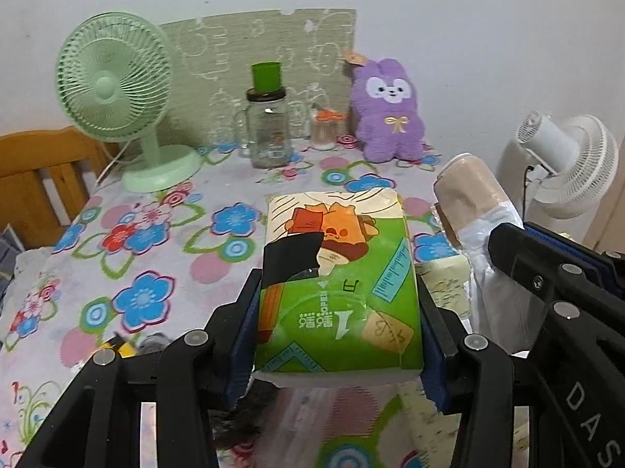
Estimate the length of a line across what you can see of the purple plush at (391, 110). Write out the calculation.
Actual span: about 12.2 cm
Endpoints: (356, 116), (417, 106)
Apparent span = sqrt((417 - 356)^2 + (116 - 106)^2) = 62 px
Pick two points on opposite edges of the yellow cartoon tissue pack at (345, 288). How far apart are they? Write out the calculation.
Actual span: about 4.9 cm
Endpoints: (260, 293), (415, 284)
Apparent span = sqrt((415 - 260)^2 + (293 - 284)^2) = 155 px
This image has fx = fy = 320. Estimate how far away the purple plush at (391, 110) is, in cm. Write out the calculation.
Distance from the camera = focal length * actual span / apparent span = 320 * 12.2 / 62 = 63.0 cm
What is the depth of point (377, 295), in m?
0.093
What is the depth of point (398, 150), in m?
0.601
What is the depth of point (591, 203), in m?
0.571
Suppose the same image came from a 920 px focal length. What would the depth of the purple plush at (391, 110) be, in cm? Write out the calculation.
Distance from the camera = focal length * actual span / apparent span = 920 * 12.2 / 62 = 181.0 cm
